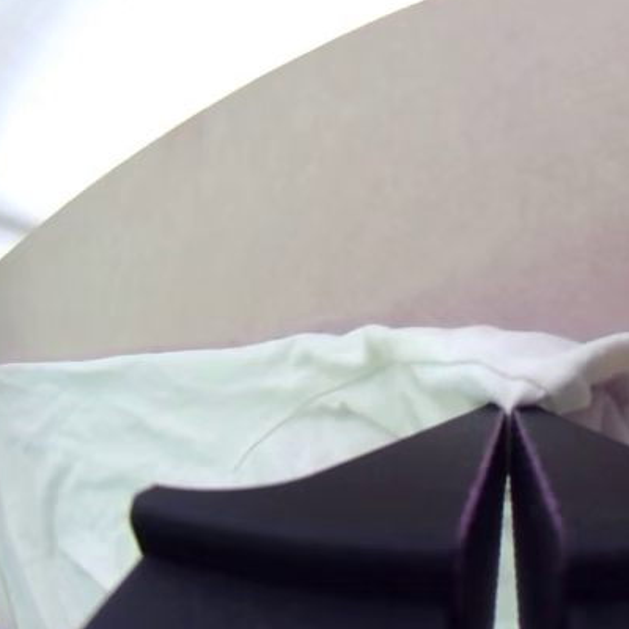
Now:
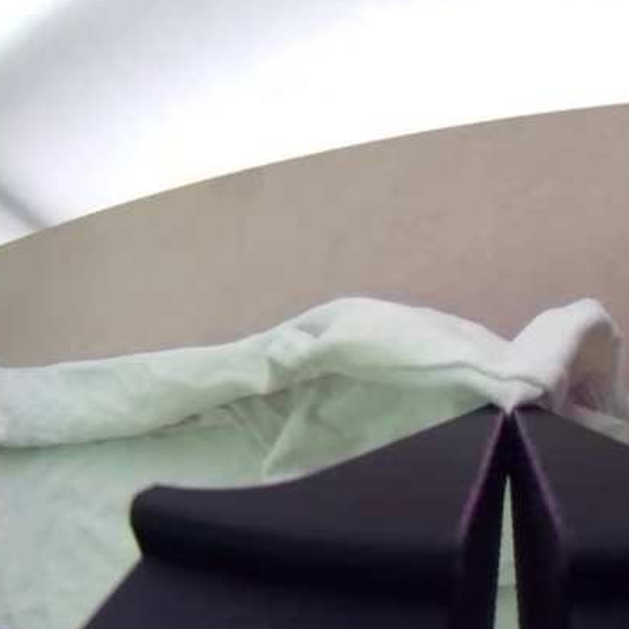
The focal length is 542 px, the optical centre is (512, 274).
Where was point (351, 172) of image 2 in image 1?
[298, 88]
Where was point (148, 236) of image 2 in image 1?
[115, 216]
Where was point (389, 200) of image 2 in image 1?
[341, 109]
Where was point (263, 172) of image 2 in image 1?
[210, 114]
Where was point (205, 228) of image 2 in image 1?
[164, 192]
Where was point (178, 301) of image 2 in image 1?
[151, 277]
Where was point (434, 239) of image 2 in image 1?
[397, 142]
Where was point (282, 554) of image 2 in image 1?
on the gripper
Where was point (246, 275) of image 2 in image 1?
[209, 232]
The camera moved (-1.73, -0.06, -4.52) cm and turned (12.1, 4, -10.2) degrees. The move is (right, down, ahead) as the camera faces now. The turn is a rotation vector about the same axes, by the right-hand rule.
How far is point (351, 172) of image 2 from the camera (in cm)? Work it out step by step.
Match in image 1: (298, 88)
Lens distortion: too large to triangulate
Estimated depth ~ 28.9 cm
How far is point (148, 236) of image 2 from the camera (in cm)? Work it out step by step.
Match in image 1: (115, 216)
Lens distortion: too large to triangulate
Estimated depth ~ 30.6 cm
